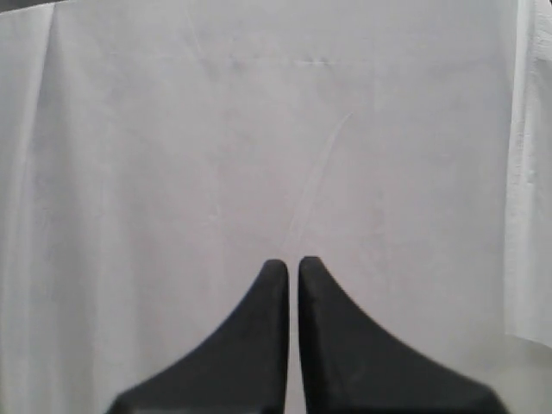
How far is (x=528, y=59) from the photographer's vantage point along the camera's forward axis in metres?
0.762

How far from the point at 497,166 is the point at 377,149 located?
225 mm

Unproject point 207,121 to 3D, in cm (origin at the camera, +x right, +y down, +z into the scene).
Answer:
(-13.2, -13.5, 83.4)

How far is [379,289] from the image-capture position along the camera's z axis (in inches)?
30.07

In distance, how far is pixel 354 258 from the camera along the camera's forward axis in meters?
0.776

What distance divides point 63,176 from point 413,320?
698mm

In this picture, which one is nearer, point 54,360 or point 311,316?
point 311,316

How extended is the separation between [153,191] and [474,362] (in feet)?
2.105

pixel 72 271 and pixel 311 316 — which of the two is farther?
pixel 72 271

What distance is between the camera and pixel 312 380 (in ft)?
0.300

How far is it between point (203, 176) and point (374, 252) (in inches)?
13.68

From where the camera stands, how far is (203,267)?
2.512 ft

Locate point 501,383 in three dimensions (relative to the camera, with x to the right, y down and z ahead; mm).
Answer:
(380, 325, 720)

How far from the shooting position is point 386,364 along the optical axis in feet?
0.210

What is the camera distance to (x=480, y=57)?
33.58 inches

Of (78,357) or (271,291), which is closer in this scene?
(271,291)

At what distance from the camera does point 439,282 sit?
0.763 meters

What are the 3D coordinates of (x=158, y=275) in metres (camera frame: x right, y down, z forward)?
(-0.209, 0.154, 0.765)

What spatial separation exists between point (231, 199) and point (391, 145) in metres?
0.326

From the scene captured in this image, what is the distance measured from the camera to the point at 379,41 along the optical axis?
34.59 inches

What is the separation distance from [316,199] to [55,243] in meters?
0.492
